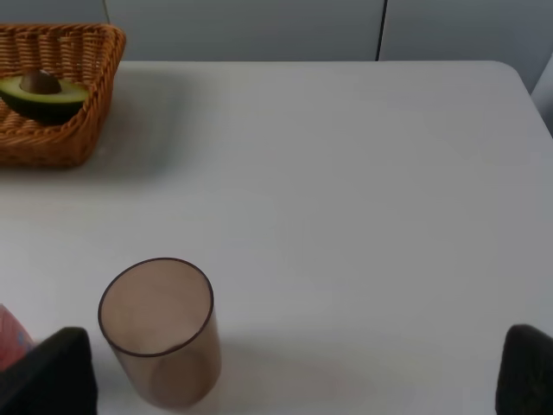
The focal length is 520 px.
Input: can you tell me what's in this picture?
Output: it shows a white table with a brownish see-through cup, a wicker basket with a halved avocado in it, and part of a reddish object at the left edge, with two black gripper fingers at the bottom.
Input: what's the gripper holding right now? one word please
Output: nothing
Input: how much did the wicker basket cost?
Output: i can't tell its price from a photo.
Input: Is the gripper currently to the right of the basket at x=86, y=130, so that it must move left? (Y/N)
Output: Y
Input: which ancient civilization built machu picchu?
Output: the inca built machu picchu in the 15th century.
Input: How far are you from the cup at x=160, y=333? Measure from the fingertips. Report lengths in centimeters. Number only.
Output: 27.8
